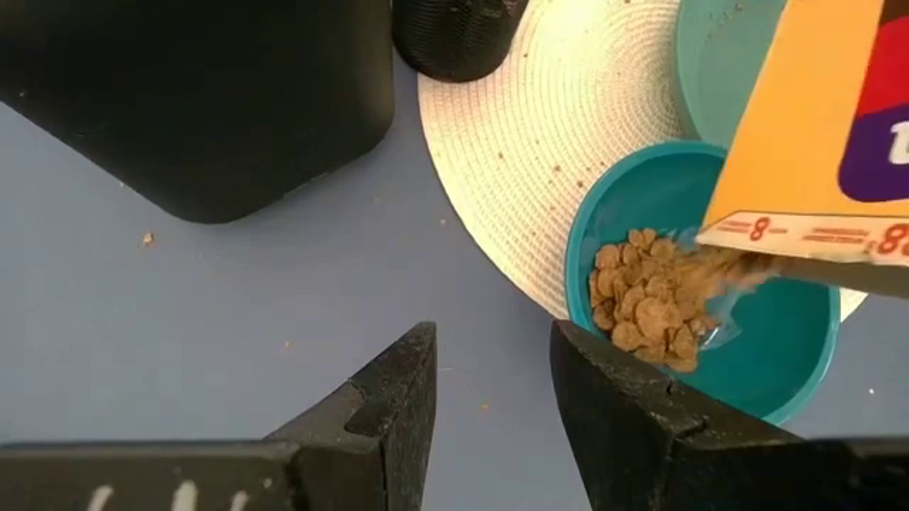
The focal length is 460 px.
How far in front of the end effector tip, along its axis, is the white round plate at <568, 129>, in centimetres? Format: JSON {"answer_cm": 23.4}
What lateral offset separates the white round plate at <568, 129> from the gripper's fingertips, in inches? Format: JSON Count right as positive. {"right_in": 2.6}
